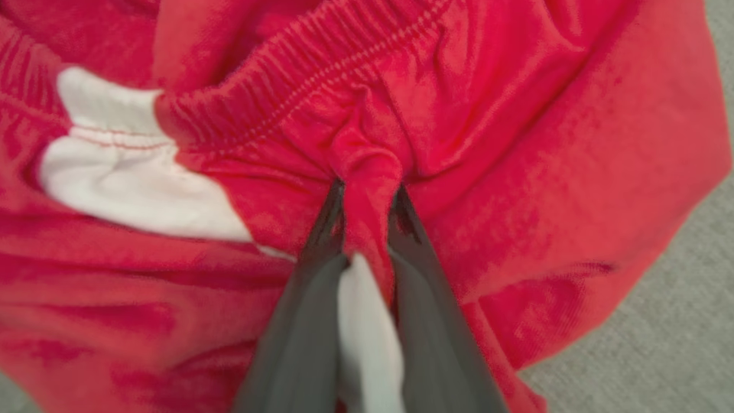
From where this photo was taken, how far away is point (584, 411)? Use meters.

Somewhere near 0.076 meters.

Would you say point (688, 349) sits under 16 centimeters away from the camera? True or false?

true

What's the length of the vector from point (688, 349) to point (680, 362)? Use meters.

~0.003 meters

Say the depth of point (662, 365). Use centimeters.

7.9 centimeters.

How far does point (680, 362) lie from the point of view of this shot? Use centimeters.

The camera is 8.0 centimeters from point (680, 362).

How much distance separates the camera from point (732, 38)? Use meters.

Around 0.097 meters.

